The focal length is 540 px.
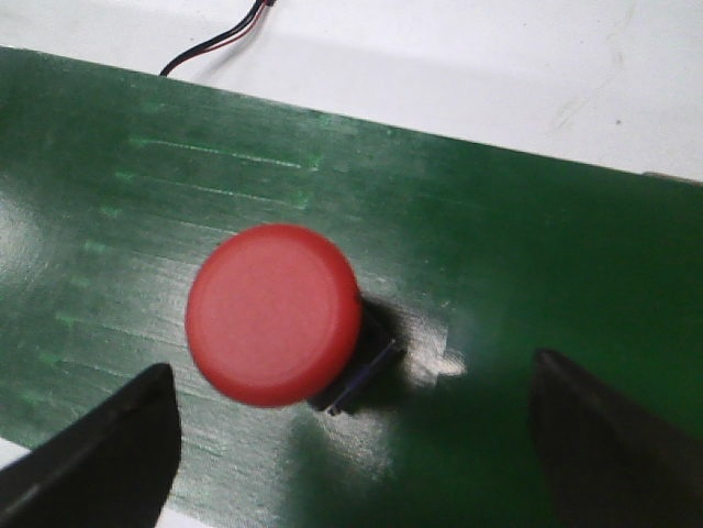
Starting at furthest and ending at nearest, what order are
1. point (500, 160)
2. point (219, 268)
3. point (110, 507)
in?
point (500, 160) > point (219, 268) > point (110, 507)

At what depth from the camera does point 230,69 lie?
0.982ft

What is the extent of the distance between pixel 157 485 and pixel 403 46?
0.25 m

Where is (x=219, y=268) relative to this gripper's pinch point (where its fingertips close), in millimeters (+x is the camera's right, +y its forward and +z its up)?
(-31, 0, 28)

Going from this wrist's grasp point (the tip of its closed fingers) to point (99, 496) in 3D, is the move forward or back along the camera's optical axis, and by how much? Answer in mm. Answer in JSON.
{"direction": "back", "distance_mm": 34}

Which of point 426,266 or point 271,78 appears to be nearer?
point 426,266

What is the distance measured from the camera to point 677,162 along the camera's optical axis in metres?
0.25

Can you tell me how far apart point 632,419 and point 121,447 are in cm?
8.1

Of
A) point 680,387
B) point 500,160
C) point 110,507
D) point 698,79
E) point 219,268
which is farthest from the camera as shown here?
point 698,79

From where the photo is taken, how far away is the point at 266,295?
113mm

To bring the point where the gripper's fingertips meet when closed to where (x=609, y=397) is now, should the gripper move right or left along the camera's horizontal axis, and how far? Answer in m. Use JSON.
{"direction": "right", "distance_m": 0.041}

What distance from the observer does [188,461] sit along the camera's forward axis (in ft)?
0.58

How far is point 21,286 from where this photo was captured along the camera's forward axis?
0.667ft

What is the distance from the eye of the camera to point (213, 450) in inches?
6.99

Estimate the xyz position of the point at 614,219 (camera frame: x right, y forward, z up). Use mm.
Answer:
(86, 177, 10)

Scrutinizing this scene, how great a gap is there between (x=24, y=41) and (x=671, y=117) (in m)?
0.36

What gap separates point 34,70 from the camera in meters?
0.23

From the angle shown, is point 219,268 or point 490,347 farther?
point 490,347

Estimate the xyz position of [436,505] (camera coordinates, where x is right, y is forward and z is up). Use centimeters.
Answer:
(2.7, 16.4, -7.6)

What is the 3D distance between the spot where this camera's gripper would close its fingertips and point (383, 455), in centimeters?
6.2

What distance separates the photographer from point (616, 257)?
174 mm

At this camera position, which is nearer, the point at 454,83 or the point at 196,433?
the point at 196,433

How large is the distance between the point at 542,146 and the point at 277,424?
0.18 metres

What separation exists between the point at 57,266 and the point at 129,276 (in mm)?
29

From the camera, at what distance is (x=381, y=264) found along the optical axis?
18.5 cm

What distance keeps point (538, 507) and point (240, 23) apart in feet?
0.89

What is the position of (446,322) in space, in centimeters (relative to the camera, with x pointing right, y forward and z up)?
(3.2, 17.7, -2.3)
